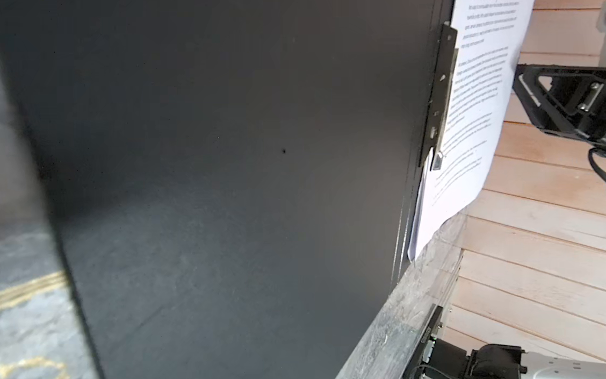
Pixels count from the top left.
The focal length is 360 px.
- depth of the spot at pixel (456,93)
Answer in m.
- I'd estimate 0.311 meters.
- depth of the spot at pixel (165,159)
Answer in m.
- I'd estimate 0.086 meters.
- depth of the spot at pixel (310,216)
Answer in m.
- I'd estimate 0.148 meters.
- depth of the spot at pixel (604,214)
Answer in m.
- I'd estimate 0.715 meters.
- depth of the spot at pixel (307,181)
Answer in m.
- I'd estimate 0.138 meters.
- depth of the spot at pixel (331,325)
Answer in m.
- I'd estimate 0.204 meters.
